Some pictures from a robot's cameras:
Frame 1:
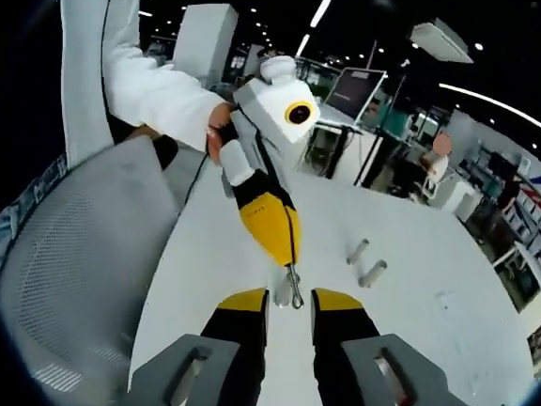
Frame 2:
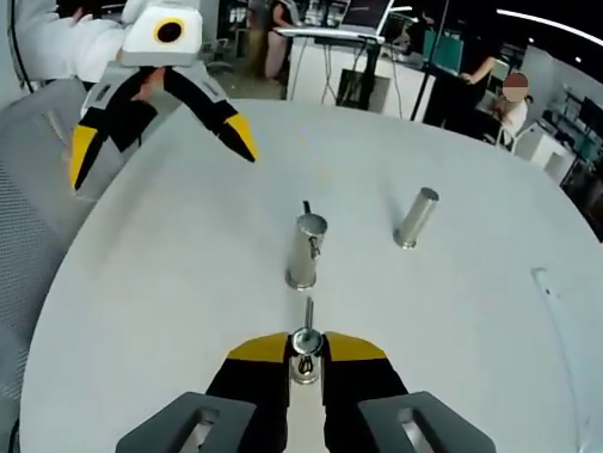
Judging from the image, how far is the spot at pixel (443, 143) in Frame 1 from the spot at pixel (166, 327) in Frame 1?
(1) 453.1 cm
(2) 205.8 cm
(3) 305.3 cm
(3) 305.3 cm
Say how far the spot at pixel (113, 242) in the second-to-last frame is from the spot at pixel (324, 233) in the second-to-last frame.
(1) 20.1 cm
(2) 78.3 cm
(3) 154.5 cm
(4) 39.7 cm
(4) 39.7 cm
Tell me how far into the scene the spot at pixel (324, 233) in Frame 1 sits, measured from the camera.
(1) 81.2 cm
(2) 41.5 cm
(2) 41.5 cm
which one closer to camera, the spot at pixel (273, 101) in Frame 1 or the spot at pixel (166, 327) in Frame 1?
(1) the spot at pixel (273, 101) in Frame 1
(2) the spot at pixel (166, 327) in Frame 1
(1) the spot at pixel (273, 101) in Frame 1
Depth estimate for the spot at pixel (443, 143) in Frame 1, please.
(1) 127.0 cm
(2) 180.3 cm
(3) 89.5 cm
(2) 180.3 cm
